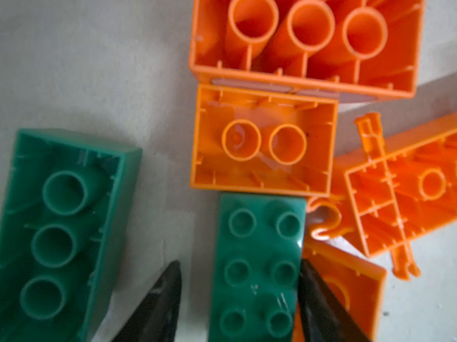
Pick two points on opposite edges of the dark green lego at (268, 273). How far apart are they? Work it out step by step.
True size ≈ 3.0 cm
Endpoints: (214, 269), (298, 276)
Size in the image = √((298 - 214)² + (276 - 269)²) = 84 px
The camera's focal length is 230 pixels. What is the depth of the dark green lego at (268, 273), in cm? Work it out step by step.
Distance = focal length × true size / size in the image = 230 × 3.0 / 84 = 8.2 cm
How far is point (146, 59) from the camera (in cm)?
9.2
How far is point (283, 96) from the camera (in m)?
0.07
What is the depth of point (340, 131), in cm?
10.2
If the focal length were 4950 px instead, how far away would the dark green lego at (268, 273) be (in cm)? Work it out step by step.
Distance = focal length × true size / size in the image = 4950 × 3.0 / 84 = 176.8 cm
